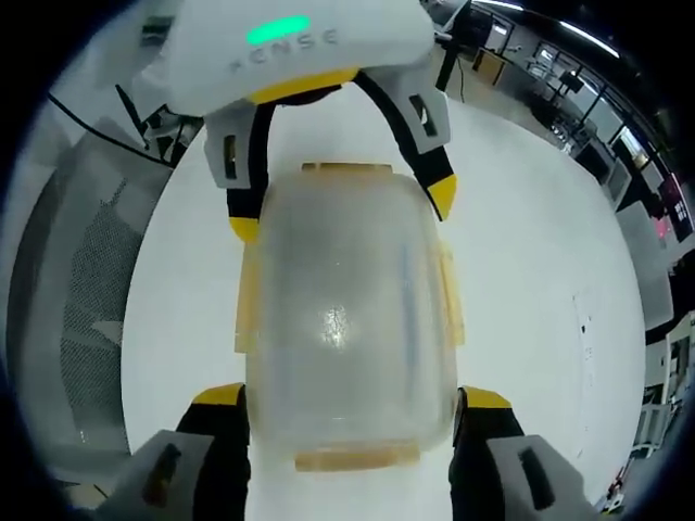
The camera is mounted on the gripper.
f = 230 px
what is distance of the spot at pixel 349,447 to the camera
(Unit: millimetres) around 88 millimetres
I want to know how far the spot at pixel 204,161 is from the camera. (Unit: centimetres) around 24.1 centimetres
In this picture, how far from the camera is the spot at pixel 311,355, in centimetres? around 10.8 centimetres
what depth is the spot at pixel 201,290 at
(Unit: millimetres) around 182 millimetres
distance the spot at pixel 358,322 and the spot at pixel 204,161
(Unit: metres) around 0.304 metres
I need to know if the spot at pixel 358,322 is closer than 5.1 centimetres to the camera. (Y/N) N
